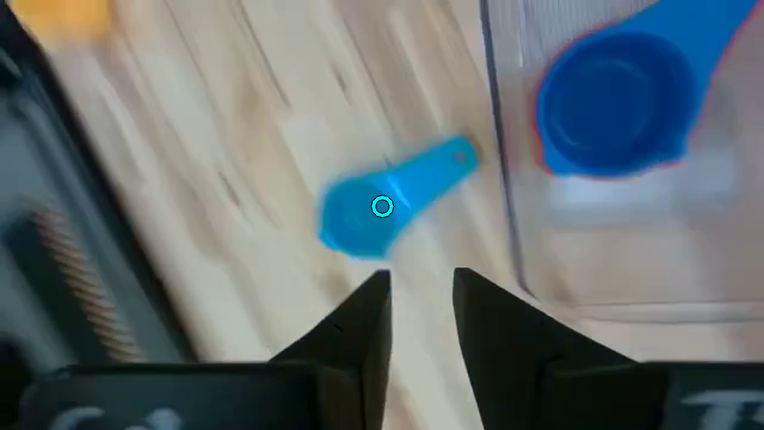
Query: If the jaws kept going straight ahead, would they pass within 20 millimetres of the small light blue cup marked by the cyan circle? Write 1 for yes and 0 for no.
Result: 0
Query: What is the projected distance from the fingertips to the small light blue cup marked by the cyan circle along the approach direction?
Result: 199 millimetres.
